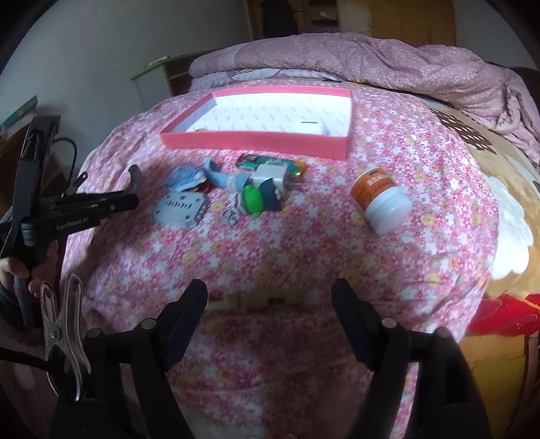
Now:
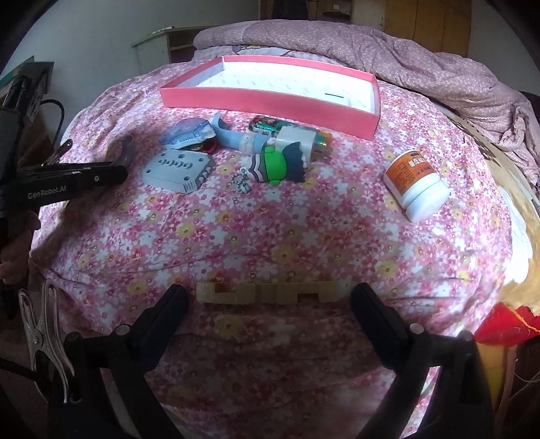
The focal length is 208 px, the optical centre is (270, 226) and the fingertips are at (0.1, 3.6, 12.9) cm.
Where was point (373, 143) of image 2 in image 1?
[347, 163]
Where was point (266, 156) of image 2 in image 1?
[246, 193]
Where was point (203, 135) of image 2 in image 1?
[196, 180]
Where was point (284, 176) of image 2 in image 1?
[262, 208]
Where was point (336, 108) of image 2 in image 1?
[308, 137]
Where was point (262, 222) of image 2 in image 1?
[246, 248]
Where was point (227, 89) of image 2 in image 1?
[217, 132]
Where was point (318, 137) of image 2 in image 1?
[292, 169]
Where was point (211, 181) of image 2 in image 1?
[207, 217]
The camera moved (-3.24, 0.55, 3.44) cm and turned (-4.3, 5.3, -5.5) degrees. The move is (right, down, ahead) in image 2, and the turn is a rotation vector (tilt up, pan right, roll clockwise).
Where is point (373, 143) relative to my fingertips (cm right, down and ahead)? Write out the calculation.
In image 1: (347, 163)
Lens distortion: too large to triangulate
Estimated depth ≈ 18.2 cm
Right of the camera ≈ 10.5 cm
Down from the camera ≈ -8.5 cm
Offset = (right, down, depth) − fingertips = (10.5, -8.5, 18.2) − (0.1, 3.6, 12.9) = (10.4, -12.1, 5.3) cm
Between the fingers? no
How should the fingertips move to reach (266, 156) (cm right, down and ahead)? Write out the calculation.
In image 1: (246, 193)
Lens distortion: small
Corrected for the turn = (246, 193) rotated by (4.3, -5.3, 5.5) degrees = (230, 173)
Disparity in x = 230 − 266 = -36 px
Pixels from centre = 230 − 270 = -40 px
Depth = (focal length × move right − pixels from centre × move ahead) / disparity = (208 × (-3.24) − (-40) × 3.44) / (-36) = (-673.92 − (-137.6)) / (-36) = -536.32 / (-36) = 14.9 cm
Right of the camera ≈ -0.4 cm
Down from the camera ≈ -5.2 cm
Offset = (right, down, depth) − fingertips = (-0.4, -5.2, 14.9) − (0.1, 3.6, 12.9) = (-0.5, -8.8, 2.0) cm
Between the fingers? no
